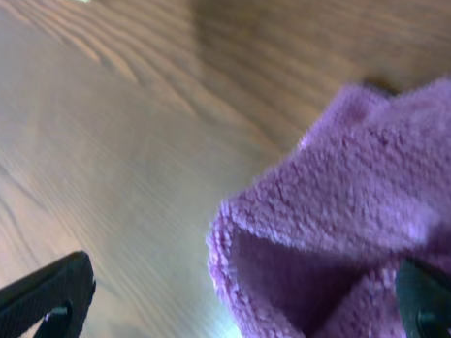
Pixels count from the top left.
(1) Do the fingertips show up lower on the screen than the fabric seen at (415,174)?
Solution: yep
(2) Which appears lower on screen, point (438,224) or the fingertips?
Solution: the fingertips
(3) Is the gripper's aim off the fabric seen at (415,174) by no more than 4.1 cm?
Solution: nope
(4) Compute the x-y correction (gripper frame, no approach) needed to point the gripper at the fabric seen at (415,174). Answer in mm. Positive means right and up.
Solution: [58, 24]
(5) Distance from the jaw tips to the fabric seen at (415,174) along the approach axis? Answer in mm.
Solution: 22
